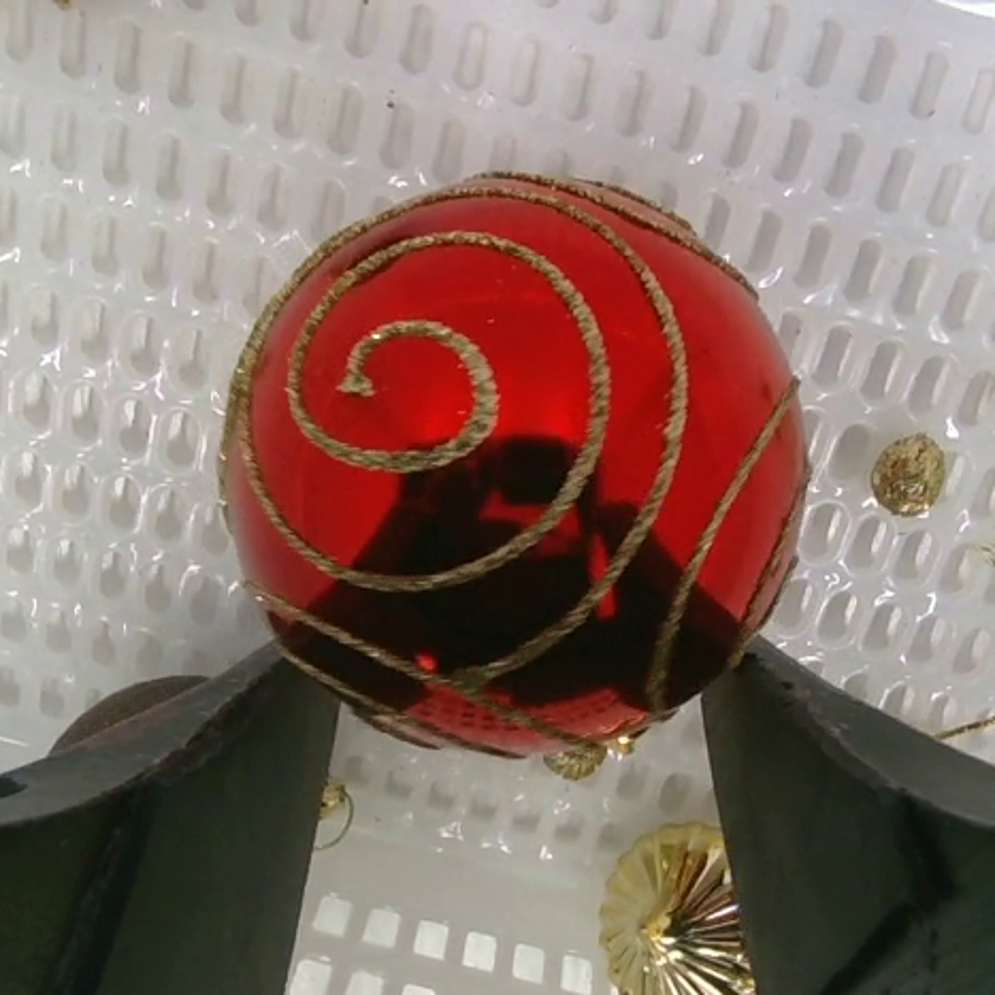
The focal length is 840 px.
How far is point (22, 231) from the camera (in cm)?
15.2
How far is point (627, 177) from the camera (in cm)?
14.6
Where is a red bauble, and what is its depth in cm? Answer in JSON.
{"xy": [516, 463], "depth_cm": 8.5}
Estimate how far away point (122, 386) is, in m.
0.158
